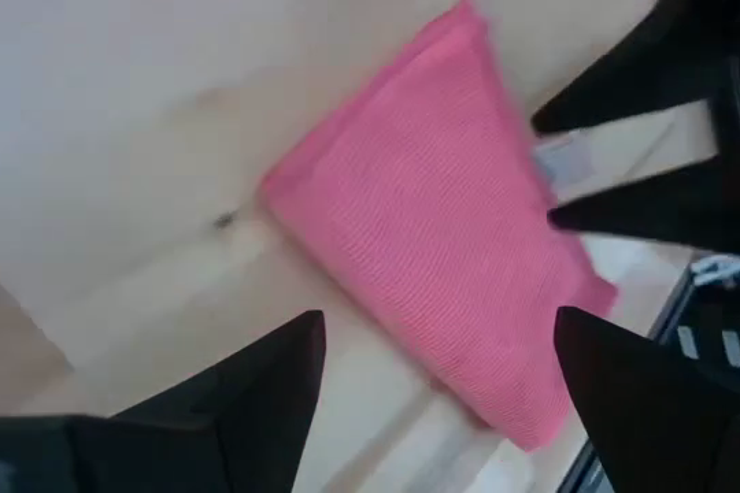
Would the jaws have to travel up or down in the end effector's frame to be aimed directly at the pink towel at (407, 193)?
Shift up.
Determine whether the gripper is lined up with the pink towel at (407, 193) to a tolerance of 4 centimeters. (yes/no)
Yes
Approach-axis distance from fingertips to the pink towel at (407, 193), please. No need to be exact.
5 centimeters more.
